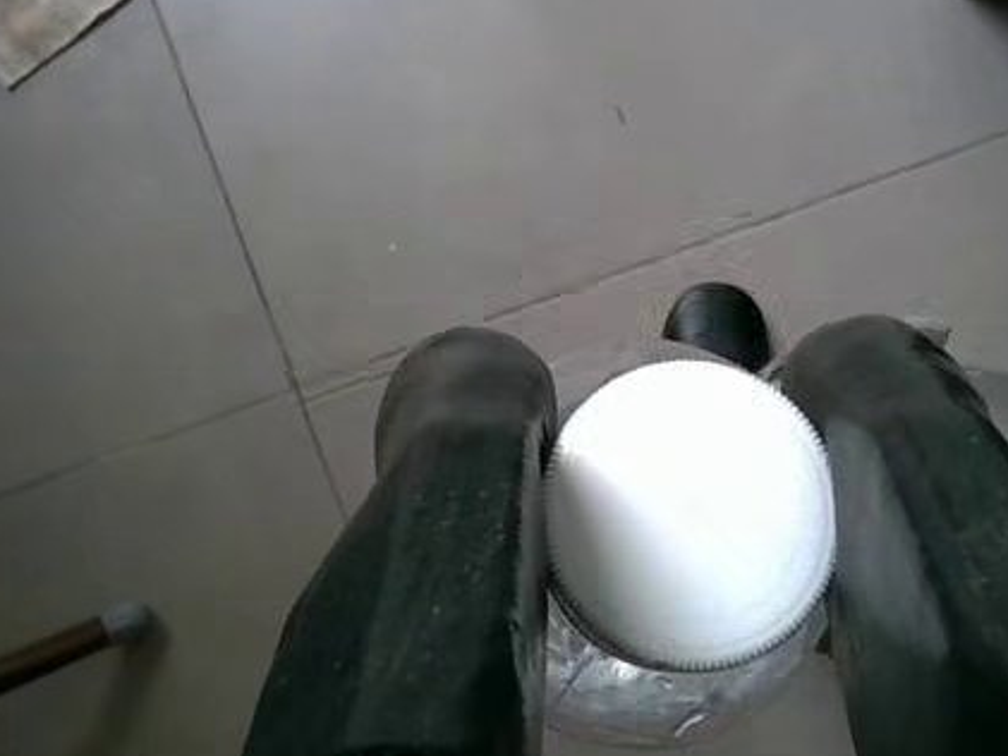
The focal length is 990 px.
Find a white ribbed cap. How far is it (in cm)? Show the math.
Position in the image: (685, 482)
Edges: (690, 362), (690, 668)
Apparent size = 668 − 362 = 306 px
Physical size ≈ 2.7 cm
Distance = focal length × physical size ÷ apparent size = 990 × 2.7 ÷ 306 = 8.7 cm
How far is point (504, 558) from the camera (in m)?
0.063
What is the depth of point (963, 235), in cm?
63.1
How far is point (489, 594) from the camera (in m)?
0.060
